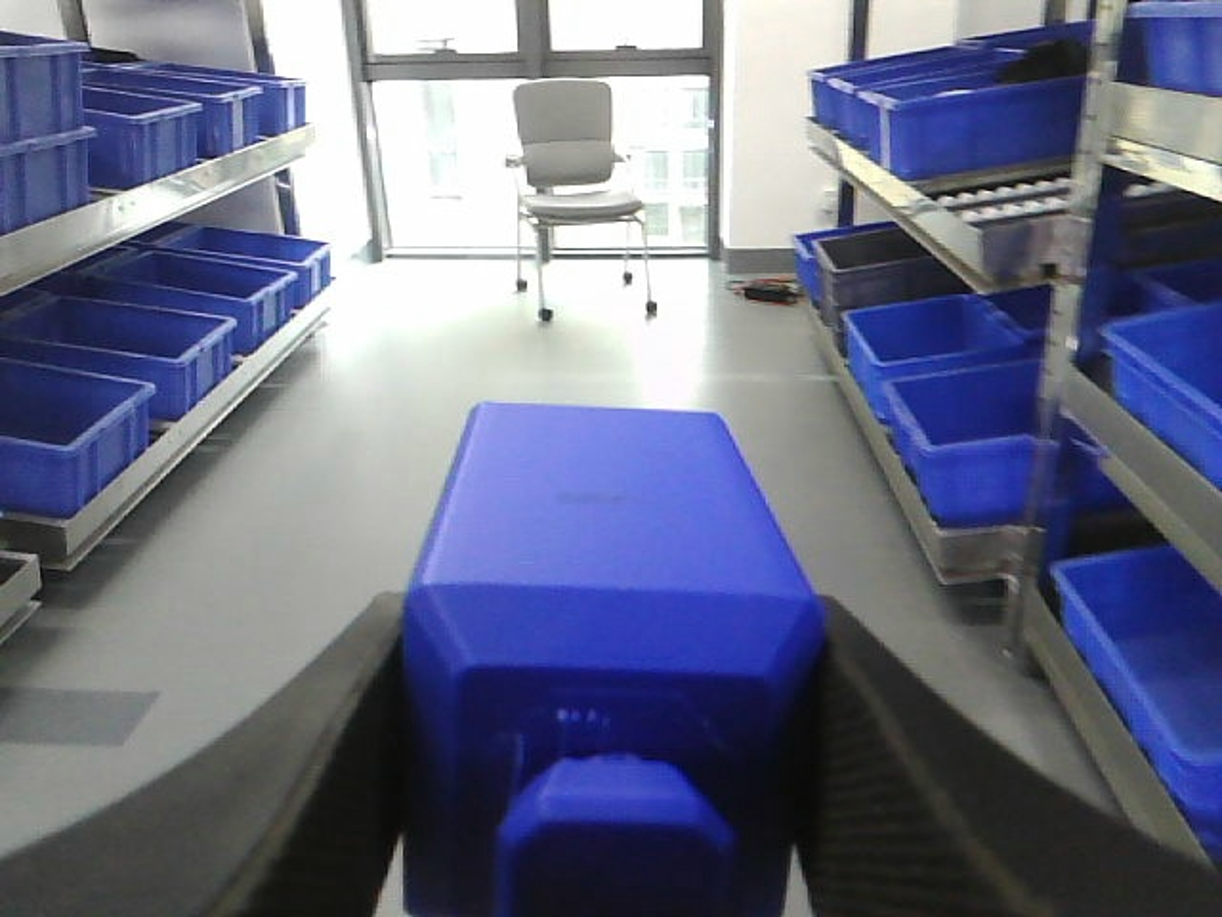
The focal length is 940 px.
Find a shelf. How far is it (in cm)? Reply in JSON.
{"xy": [970, 211], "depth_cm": 170.8}
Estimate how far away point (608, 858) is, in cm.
8.6
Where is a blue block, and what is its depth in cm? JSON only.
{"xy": [611, 518], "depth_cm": 11.6}
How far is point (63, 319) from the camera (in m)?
2.546
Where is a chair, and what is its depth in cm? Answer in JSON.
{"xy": [573, 144], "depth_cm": 407.4}
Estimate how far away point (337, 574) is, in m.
2.057
